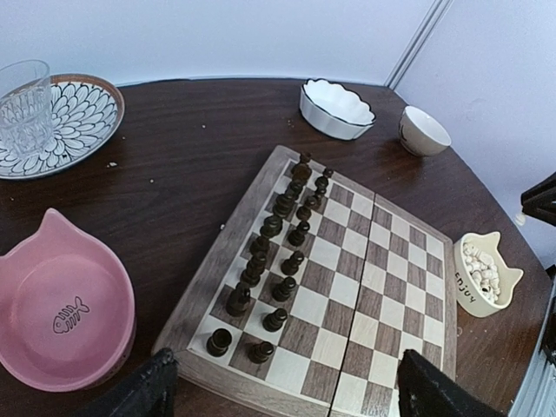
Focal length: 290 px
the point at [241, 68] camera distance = 51.6 cm
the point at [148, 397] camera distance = 7.1 cm
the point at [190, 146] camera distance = 35.0 cm
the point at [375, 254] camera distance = 31.2 cm
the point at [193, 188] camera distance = 31.3 cm
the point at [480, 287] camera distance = 34.8 cm
